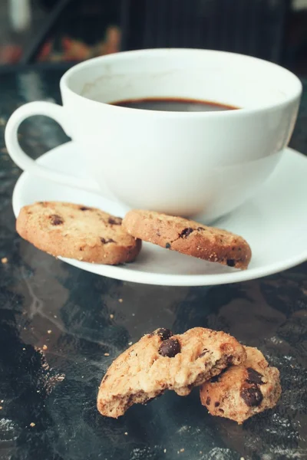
Query: What's the distance to the cup rim at (184,114) from the camera position?
Result: about 0.323 m
Query: How far into the scene is the white coffee cup, counting from the camera?
Result: about 0.329 m
Query: For this image, determine the depth of the cookie leaning on saucer at (189,237).
Result: about 0.311 m
